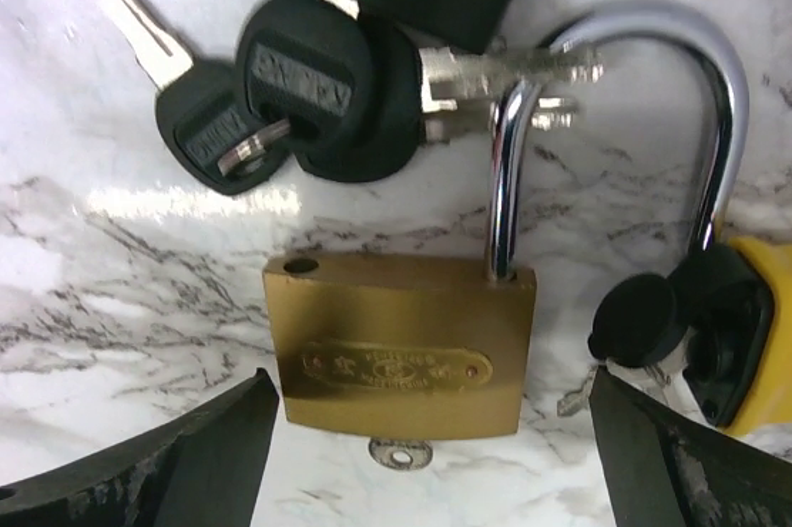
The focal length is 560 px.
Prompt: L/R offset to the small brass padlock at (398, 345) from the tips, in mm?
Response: Left 8 millimeters.

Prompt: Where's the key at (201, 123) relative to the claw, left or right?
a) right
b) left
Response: b

